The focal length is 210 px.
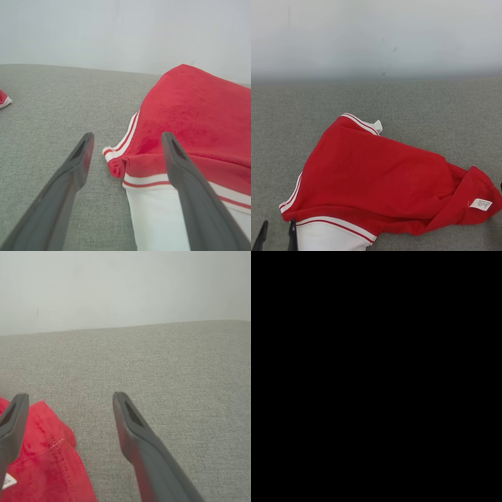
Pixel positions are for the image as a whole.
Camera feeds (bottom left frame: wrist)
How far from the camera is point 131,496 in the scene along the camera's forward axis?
5.95 inches

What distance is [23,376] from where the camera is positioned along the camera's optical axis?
26.1cm

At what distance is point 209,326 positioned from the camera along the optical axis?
1.362 feet

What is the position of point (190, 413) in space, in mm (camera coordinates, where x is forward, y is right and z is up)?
(220, 62, -37)

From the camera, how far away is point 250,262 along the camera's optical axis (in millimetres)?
539

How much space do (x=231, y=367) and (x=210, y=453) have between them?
14.2cm

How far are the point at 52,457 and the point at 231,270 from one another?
573mm

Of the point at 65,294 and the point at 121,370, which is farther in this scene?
the point at 65,294

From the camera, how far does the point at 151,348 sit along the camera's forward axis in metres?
0.33

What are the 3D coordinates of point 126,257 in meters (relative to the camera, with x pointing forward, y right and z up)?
(0.504, 0.000, 0.266)

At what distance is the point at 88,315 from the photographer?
561mm

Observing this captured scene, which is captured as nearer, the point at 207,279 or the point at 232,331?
the point at 232,331

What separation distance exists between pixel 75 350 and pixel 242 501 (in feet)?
0.86

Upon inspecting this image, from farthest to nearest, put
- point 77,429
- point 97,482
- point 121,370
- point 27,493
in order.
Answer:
point 121,370
point 77,429
point 97,482
point 27,493

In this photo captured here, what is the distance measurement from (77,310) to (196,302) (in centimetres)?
29.4

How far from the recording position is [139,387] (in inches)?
9.76

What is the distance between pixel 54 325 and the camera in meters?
0.56

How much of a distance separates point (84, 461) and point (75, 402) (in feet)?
0.24

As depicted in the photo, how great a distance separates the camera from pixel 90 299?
0.54 m

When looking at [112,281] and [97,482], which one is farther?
[112,281]

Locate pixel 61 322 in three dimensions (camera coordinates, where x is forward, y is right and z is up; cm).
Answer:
(56.1, -17.1, 14.8)

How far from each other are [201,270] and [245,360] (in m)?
0.32

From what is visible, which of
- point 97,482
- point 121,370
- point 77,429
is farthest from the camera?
point 121,370
